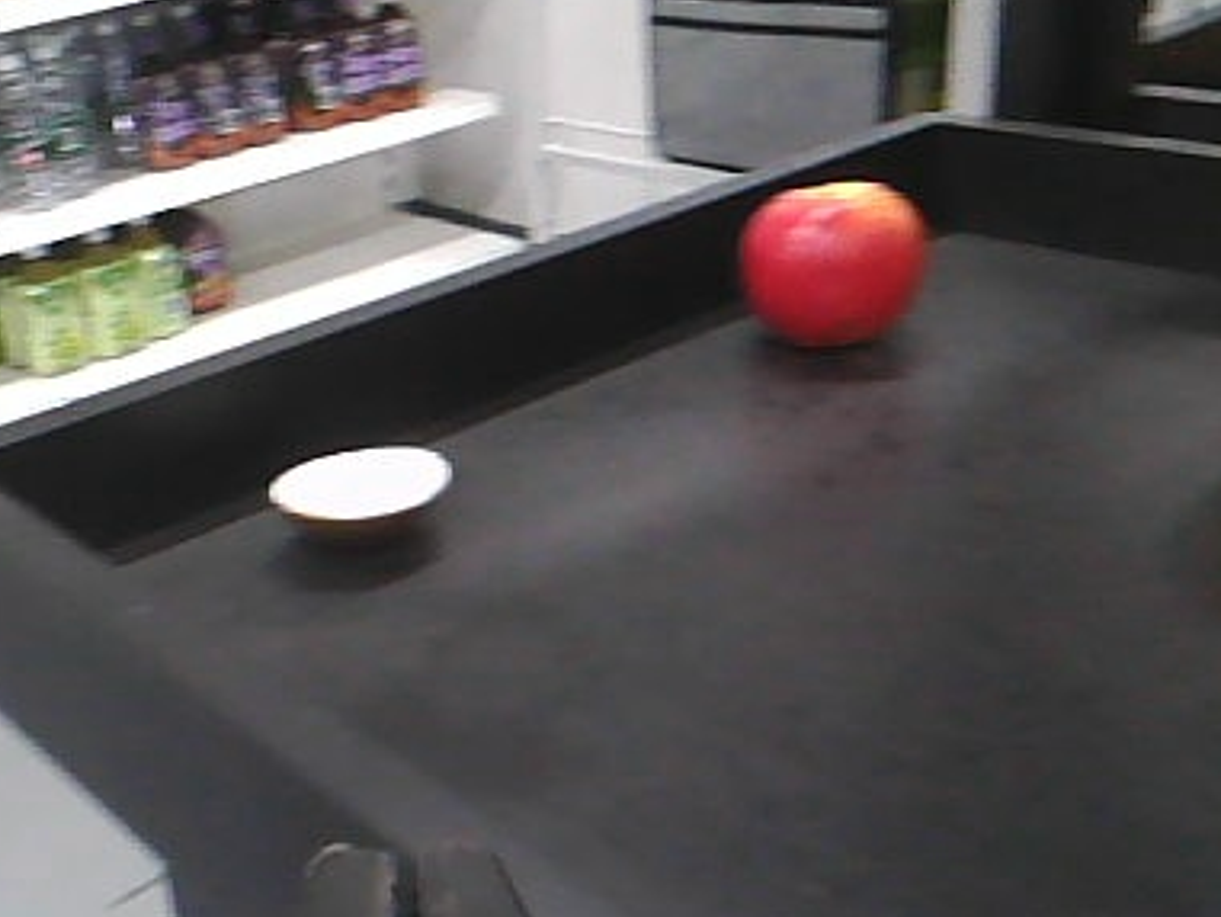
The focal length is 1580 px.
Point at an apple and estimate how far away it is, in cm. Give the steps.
Pixel: (834, 254)
Opposite edges: (741, 262), (924, 262)
Apparent size = 924 - 741 = 183 px
Physical size ≈ 9.7 cm
Distance from the camera = focal length · physical size / apparent size = 1580 · 9.7 / 183 = 83.7 cm
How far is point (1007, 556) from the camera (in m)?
0.67
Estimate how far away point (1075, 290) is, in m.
0.94
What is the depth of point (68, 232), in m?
2.48
